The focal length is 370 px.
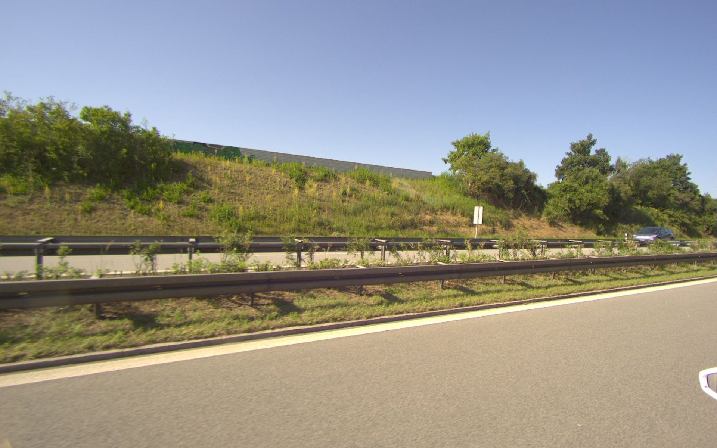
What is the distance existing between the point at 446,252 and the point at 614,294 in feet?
13.1

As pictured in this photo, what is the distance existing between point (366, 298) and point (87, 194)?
787 inches

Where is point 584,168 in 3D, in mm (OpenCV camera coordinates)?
(31235, -7763, 51316)

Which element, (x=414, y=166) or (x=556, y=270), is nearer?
(x=556, y=270)

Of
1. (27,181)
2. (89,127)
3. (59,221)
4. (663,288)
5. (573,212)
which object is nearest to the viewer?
(663,288)

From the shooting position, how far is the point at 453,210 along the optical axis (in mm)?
33498

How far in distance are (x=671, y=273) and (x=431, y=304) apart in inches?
411

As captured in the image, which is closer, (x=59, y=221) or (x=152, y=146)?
(x=59, y=221)

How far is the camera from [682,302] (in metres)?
7.85

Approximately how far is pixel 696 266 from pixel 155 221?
24.5m

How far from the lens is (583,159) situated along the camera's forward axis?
57.3 meters

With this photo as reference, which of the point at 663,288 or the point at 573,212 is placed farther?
the point at 573,212

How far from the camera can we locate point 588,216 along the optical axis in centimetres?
4564

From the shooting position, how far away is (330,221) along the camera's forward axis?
25.5 metres

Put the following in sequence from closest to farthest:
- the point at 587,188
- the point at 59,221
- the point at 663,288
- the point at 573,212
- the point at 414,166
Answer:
the point at 663,288, the point at 59,221, the point at 414,166, the point at 573,212, the point at 587,188

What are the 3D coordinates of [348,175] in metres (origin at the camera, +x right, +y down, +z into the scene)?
(-1.10, -4.39, 32.83)

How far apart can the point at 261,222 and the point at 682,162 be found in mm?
90996

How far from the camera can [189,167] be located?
81.3 ft

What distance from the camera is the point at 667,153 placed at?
7920 cm

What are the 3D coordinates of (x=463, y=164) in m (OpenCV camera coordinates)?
(10.80, -6.32, 38.71)

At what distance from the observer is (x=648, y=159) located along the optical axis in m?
69.9

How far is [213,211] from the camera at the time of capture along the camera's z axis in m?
22.0

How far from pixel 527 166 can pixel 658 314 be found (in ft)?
133
